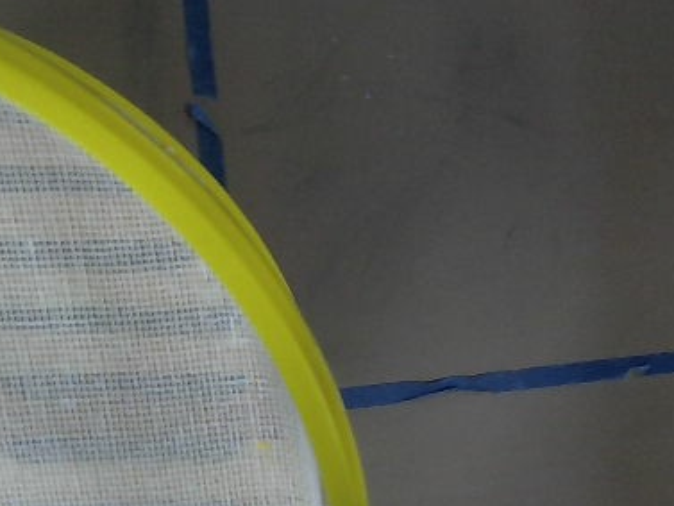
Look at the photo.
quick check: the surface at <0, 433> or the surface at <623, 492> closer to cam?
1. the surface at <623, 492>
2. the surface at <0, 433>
2
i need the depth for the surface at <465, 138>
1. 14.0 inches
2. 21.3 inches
1
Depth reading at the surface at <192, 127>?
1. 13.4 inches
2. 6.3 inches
1
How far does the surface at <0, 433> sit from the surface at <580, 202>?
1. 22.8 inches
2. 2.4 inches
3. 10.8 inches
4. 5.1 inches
3
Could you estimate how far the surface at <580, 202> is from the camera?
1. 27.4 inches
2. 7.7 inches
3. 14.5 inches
3
